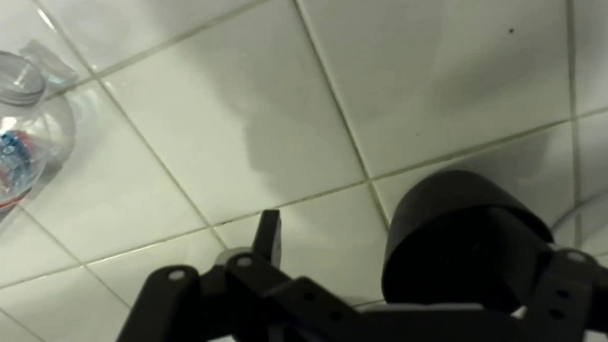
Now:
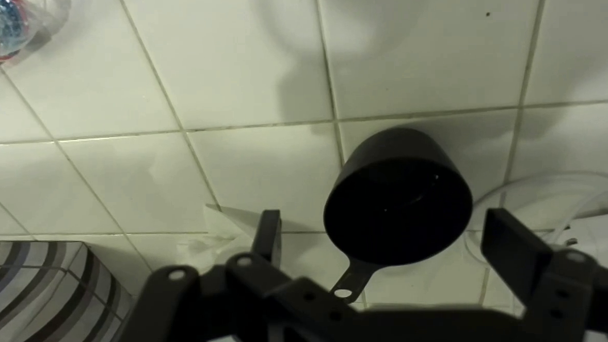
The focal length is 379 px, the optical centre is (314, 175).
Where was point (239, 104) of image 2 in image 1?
[262, 186]
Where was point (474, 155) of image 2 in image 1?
[533, 181]
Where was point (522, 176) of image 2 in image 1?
[595, 193]
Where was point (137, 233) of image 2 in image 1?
hidden
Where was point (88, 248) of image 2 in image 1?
out of view
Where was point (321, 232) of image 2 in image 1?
[380, 300]
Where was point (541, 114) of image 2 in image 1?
[600, 121]
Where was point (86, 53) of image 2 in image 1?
[99, 172]
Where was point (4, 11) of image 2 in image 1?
[14, 151]
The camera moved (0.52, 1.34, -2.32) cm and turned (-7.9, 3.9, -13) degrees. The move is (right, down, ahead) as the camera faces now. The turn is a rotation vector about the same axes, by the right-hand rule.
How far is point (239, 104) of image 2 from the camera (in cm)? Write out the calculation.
Same point in image 1: (262, 186)
Lens distortion: small
Without the rotation = (262, 186) rotated by (7.9, -3.9, 13) degrees = (240, 119)
Disparity in y = 119 − 104 = 15 px
Pixels from centre = 119 − 175 = -56 px
Depth = (focal length × move down − pixels from centre × move ahead) / disparity = (379 × 1.34 − (-56) × (-2.32)) / 15 = (507.86 − 129.92) / 15 = 377.94 / 15 = 25.2 cm
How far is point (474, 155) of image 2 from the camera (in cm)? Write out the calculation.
Same point in image 1: (533, 181)
Lens distortion: small
Without the rotation = (533, 181) rotated by (7.9, -3.9, 13) degrees = (499, 174)
Disparity in x = 499 − 474 = 25 px
Pixels from centre = 499 − 314 = 185 px
Depth = (focal length × move right − pixels from centre × move ahead) / disparity = (379 × 0.52 − 185 × (-2.32)) / 25 = (197.08 − (-429.2)) / 25 = 626.28 / 25 = 25.1 cm
